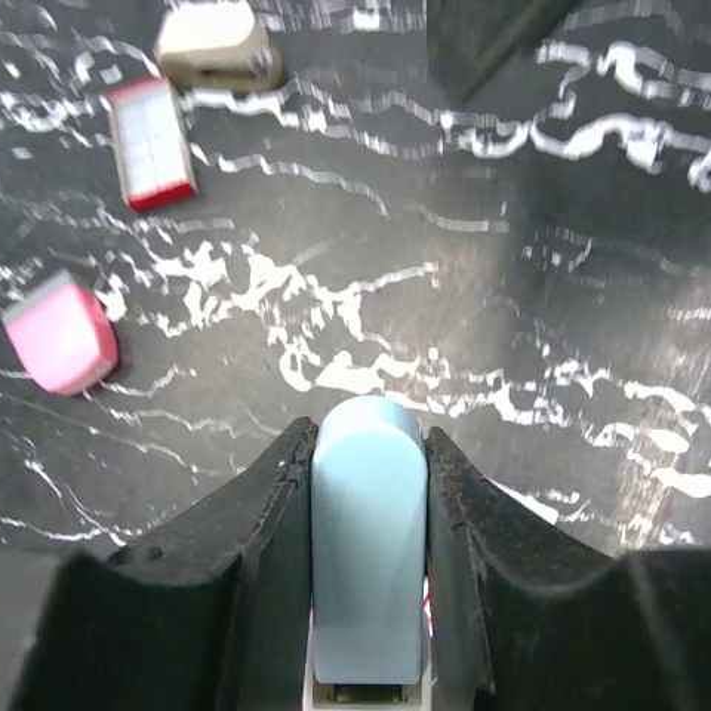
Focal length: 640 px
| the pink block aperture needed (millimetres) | 46 |
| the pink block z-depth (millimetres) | 316 |
